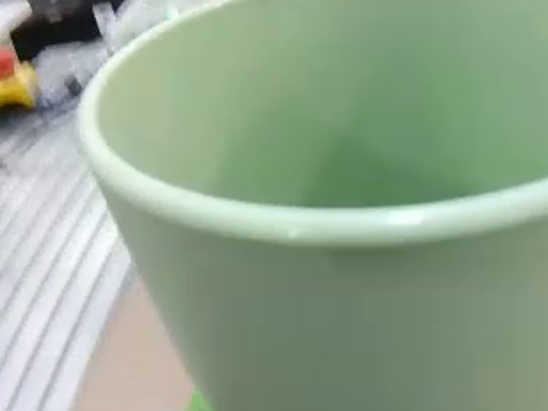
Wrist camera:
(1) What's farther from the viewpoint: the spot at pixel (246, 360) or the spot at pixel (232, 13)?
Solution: spot at pixel (232, 13)
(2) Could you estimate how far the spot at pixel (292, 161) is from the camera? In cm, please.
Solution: 12.3
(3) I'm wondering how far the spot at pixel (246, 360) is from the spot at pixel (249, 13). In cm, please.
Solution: 6.2
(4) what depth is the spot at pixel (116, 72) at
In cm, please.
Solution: 8.9
